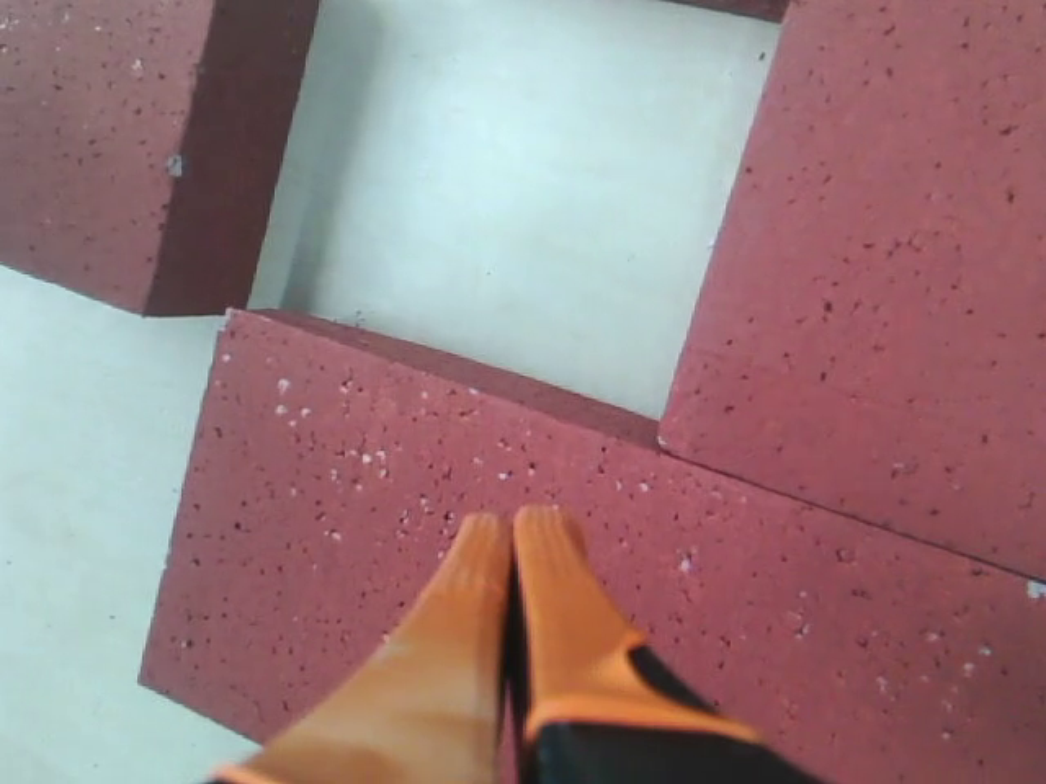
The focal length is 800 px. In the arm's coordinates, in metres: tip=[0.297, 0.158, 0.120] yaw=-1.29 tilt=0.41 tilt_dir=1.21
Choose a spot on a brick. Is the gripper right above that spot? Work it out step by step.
Brick: at (885, 654)
Spot straight below the gripper: (625, 453)
Offset right in the image ≈ 0.061 m
Offset up in the image ≈ -0.041 m
Image right, in the arm's axes = (cos(yaw), sin(yaw)) = (cos(-1.29), sin(-1.29)) = (0.277, -0.961)
Image up, in the arm's axes = (-sin(yaw), cos(yaw)) = (0.961, 0.277)
Move = offset right · image right + offset up · image up = 0.061 · (0.277, -0.961) + (-0.041) · (0.961, 0.277) = (-0.023, -0.070) m
New position = tip + move = (0.297, 0.158) + (-0.023, -0.070) = (0.274, 0.088) m
Distance to move = √((-0.023)² + (-0.070)²) = 0.074 m
Lined up (within 0.02 m)? 0.074 ≥ 0.02, so no
